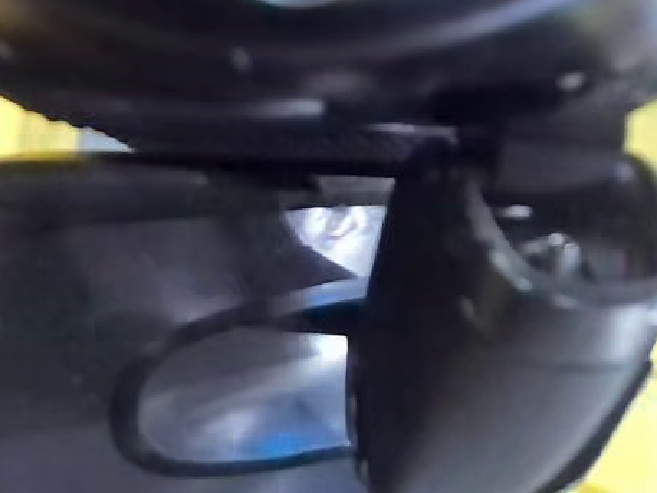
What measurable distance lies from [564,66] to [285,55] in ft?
0.100

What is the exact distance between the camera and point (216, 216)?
0.271 ft

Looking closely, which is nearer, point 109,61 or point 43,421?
point 109,61

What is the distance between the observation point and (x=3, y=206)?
0.218 ft

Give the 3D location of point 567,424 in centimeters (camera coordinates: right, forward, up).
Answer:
(3.0, 5.8, -2.3)

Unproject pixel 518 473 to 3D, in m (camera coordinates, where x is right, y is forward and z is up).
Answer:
(0.027, 0.064, -0.033)

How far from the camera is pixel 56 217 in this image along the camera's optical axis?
0.233 feet

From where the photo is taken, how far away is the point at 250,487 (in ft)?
0.344

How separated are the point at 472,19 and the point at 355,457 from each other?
0.076 meters

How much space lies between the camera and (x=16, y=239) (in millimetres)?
69

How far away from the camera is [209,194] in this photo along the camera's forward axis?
79mm

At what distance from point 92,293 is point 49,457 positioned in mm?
34

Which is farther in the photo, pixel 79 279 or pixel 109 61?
pixel 79 279

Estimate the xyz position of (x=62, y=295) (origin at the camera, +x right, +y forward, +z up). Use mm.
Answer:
(-48, 75, -9)

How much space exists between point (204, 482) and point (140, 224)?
0.063m

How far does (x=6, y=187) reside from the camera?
6.6cm

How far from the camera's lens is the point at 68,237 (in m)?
0.073

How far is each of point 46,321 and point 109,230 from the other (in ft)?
0.065

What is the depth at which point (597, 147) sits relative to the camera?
0.053 meters

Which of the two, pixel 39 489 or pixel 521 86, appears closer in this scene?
pixel 521 86
